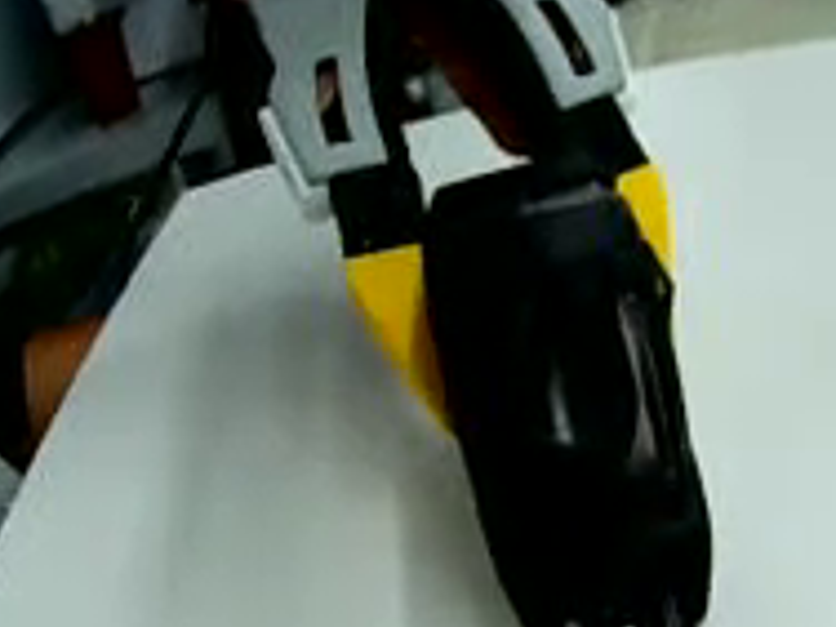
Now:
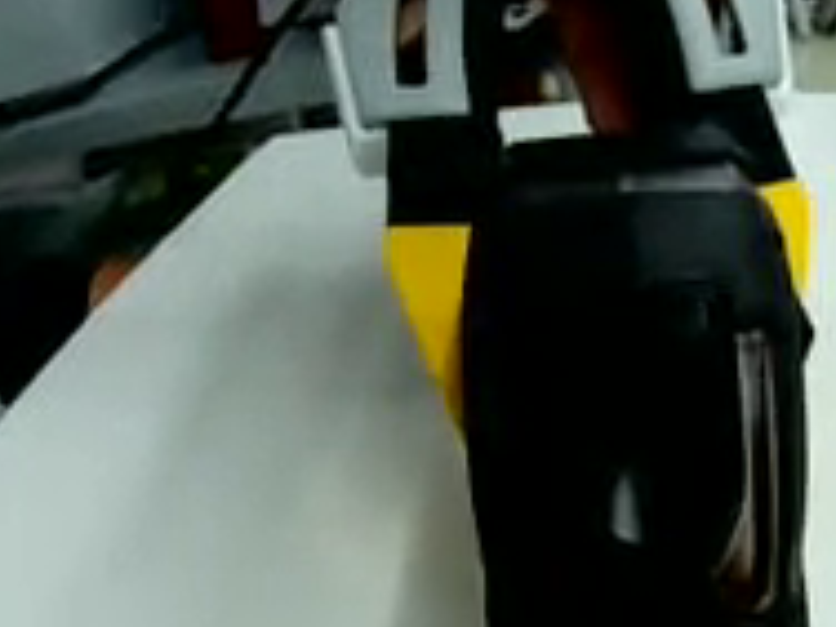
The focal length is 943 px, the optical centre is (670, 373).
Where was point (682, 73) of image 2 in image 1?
[548, 96]
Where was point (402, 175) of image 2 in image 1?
[346, 217]
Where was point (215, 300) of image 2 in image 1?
[177, 346]
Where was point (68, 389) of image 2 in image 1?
[75, 444]
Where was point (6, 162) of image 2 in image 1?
out of view
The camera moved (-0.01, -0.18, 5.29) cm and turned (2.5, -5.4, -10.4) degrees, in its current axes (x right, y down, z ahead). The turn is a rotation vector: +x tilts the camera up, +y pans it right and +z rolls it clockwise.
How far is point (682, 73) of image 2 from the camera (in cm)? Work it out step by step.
Same point in image 1: (548, 96)
Lens distortion: too large to triangulate
Depth by eye ≈ 18.1 cm
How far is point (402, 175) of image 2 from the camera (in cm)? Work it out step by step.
Same point in image 1: (346, 217)
Lens distortion: too large to triangulate
Depth by eye ≈ 16.6 cm
